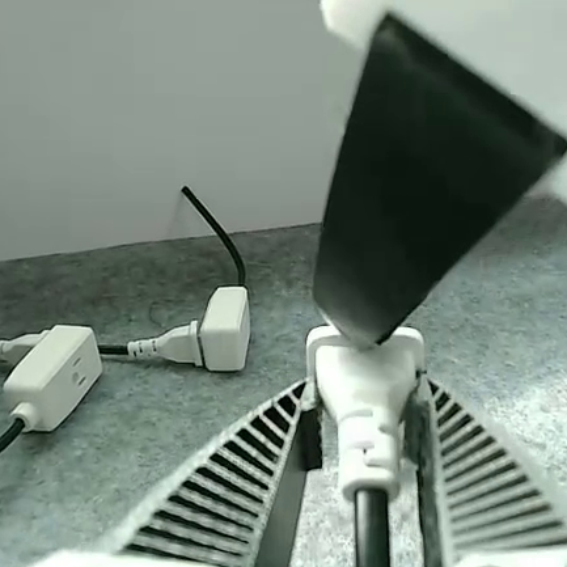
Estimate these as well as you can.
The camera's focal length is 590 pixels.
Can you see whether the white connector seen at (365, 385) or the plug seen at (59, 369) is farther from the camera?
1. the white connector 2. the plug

2

